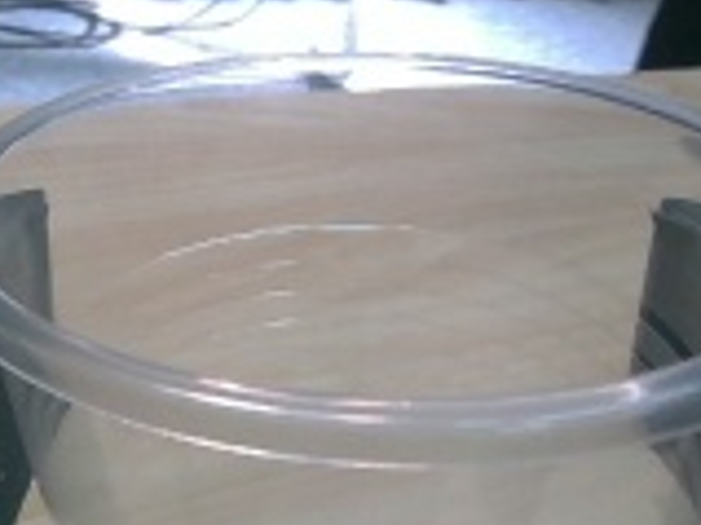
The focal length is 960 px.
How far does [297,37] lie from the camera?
6.580ft

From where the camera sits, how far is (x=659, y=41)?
4.922ft

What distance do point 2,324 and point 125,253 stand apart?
47mm

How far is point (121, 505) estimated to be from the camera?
69 mm

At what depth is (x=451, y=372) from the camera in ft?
0.434

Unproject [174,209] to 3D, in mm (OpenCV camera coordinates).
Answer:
(-22, -7, 118)

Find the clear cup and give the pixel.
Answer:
(385, 368)

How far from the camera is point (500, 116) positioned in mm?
118

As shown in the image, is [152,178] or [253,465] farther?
[152,178]

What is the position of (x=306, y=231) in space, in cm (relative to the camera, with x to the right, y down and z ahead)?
(-0.6, -0.4, 13.0)

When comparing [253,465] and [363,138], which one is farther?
[363,138]

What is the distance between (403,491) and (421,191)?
0.070 meters

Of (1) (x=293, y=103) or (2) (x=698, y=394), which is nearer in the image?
(2) (x=698, y=394)

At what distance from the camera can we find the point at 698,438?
0.066 metres

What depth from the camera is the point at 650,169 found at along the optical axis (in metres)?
0.103

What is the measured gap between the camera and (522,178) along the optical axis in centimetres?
11.9

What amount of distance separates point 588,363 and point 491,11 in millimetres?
2345
